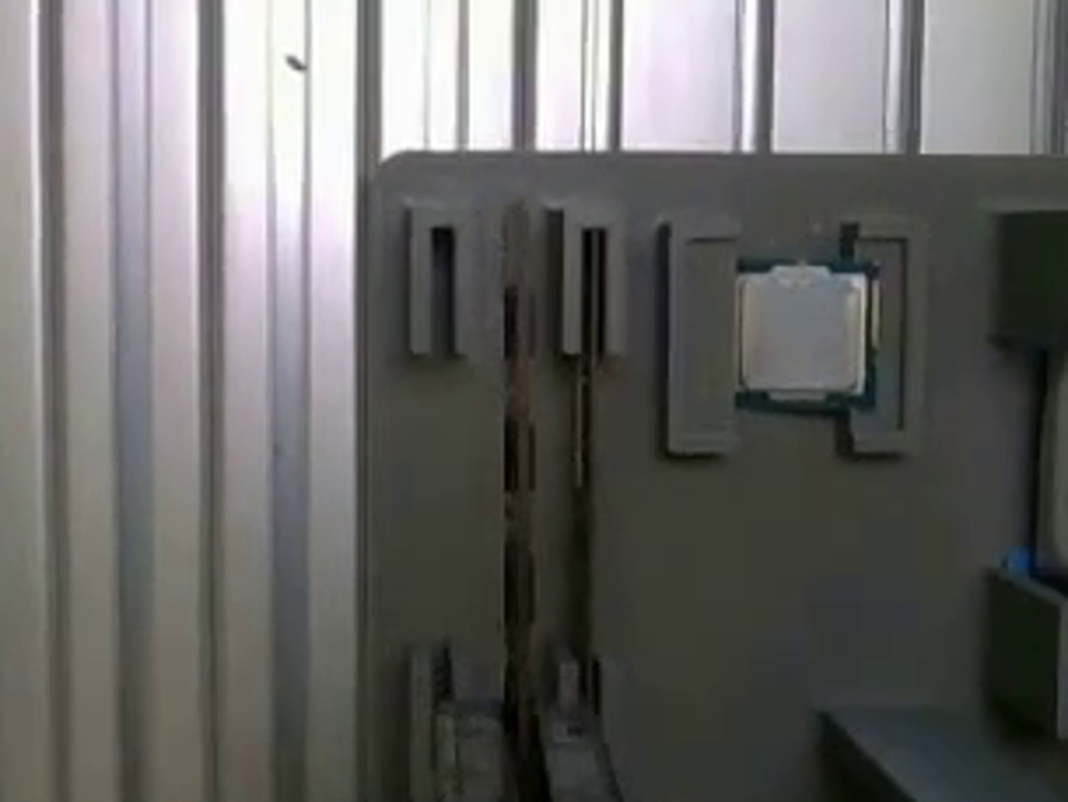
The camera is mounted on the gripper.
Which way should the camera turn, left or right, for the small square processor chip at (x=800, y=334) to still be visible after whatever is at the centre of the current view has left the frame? right
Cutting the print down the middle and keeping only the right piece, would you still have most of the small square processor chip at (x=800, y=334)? yes
